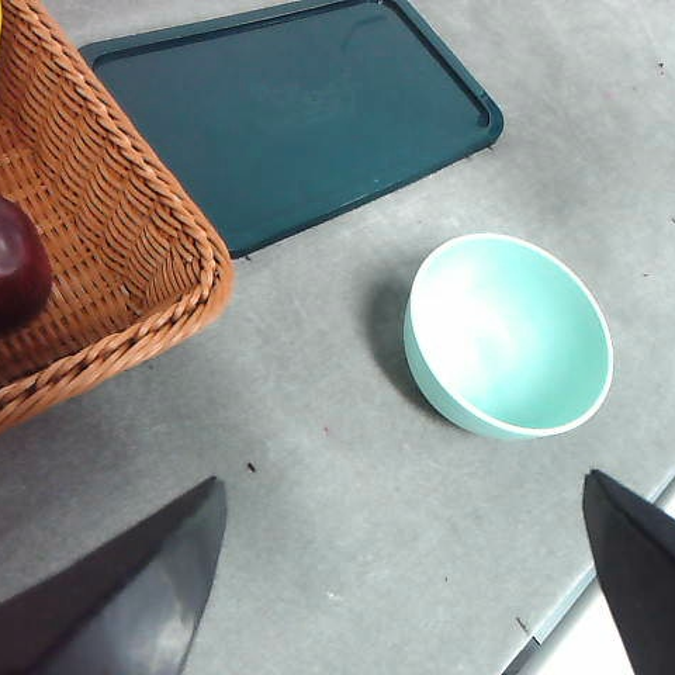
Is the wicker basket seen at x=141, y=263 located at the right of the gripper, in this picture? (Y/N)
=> N
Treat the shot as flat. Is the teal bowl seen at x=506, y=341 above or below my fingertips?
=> above
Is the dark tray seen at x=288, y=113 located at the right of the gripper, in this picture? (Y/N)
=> N
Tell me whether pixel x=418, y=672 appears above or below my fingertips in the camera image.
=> below
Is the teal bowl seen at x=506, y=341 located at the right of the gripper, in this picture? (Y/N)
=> Y
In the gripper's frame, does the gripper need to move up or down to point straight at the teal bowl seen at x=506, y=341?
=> down
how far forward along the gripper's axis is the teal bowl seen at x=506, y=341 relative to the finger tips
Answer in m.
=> 0.280 m
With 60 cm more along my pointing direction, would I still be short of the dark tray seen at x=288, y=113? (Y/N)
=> N
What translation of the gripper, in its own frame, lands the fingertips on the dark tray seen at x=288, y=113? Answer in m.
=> left by 0.079 m; up by 0.062 m; forward by 0.345 m
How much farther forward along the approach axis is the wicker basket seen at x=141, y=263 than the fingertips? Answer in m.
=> 0.204 m
